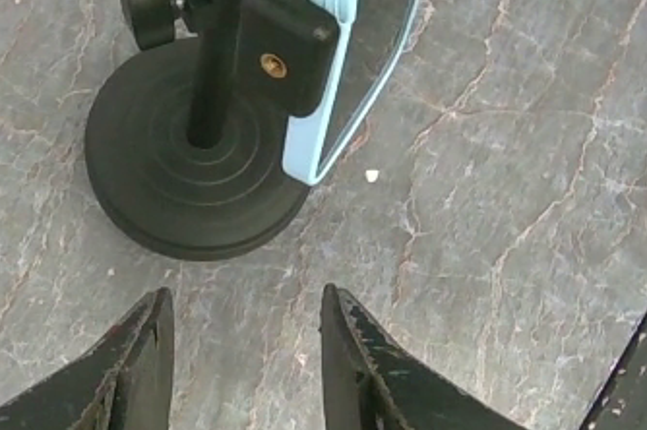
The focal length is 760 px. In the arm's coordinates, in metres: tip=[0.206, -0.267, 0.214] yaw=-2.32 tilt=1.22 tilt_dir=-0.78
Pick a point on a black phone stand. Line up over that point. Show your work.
Black phone stand: at (198, 155)
Where the gripper would land: (211, 402)
Offset right in the image: about -0.008 m
Offset up in the image: about 0.109 m
Image right, in the arm's axes = (cos(yaw), sin(yaw)) = (cos(-2.32), sin(-2.32)) = (-0.681, -0.732)
Image up, in the arm's axes = (-sin(yaw), cos(yaw)) = (0.732, -0.681)
Move = offset right * image right + offset up * image up = -0.008 * (-0.681, -0.732) + 0.109 * (0.732, -0.681) = (0.085, -0.068) m
New position = tip + move = (0.206, -0.267) + (0.085, -0.068) = (0.291, -0.335) m
Length of the move = sqrt(0.085^2 + (-0.068)^2) = 0.109 m
Lined up before moving (within 0.02 m)? 0.109 >= 0.02, so no
